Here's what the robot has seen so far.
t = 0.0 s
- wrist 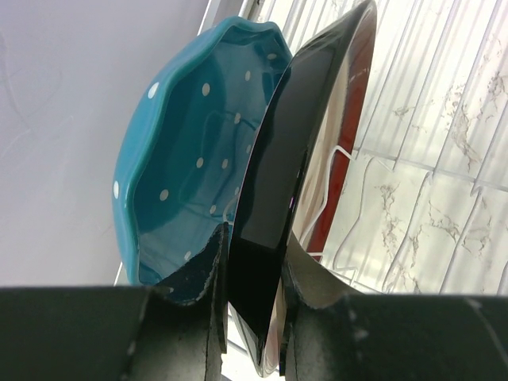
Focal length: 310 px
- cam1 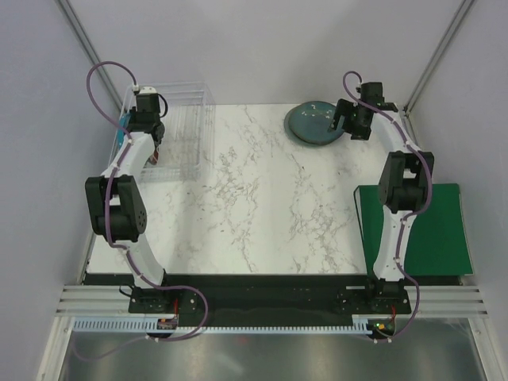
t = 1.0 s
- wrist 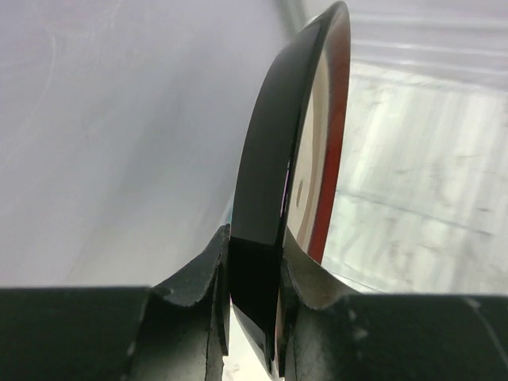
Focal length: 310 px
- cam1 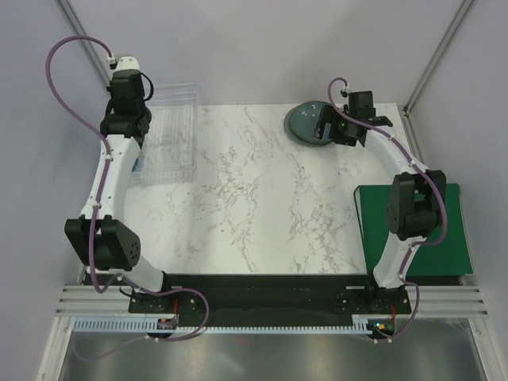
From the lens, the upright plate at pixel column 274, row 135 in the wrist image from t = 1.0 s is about 10.8 centimetres away.
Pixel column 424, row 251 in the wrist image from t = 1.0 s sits 40.6 centimetres from the camera.
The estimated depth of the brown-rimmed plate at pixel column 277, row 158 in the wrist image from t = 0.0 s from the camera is 10.2 centimetres.
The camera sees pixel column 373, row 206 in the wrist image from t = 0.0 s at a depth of 28.3 centimetres.
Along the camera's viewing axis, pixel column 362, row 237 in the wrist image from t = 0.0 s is 28.4 centimetres out.
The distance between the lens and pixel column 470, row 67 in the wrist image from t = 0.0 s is 26.3 centimetres.
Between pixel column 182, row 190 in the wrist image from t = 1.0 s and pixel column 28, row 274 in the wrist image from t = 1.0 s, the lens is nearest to pixel column 28, row 274 in the wrist image from t = 1.0 s.
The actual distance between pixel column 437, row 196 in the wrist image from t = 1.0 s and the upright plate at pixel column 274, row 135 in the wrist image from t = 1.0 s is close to 39.6 centimetres.
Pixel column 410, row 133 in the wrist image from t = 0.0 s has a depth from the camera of 27.6 centimetres.
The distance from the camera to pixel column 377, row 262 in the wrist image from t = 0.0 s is 27.7 centimetres.
